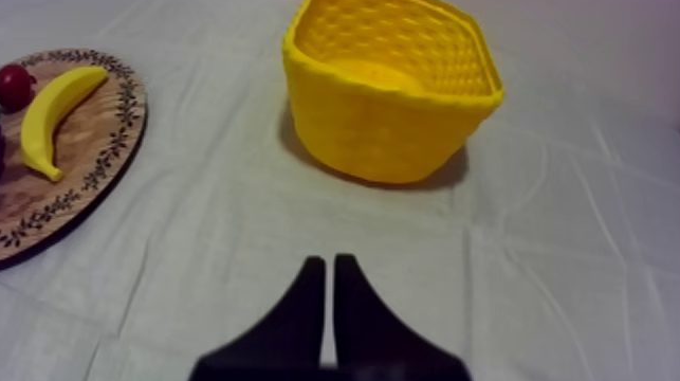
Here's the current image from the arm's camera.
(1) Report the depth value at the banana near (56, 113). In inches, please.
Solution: 13 in
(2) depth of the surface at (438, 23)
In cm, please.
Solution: 43 cm
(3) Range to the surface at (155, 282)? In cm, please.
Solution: 26 cm
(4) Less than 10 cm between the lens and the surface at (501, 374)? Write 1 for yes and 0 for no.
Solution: 0
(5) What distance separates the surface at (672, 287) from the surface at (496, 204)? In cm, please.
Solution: 25 cm
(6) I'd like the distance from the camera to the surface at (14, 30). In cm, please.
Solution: 44 cm
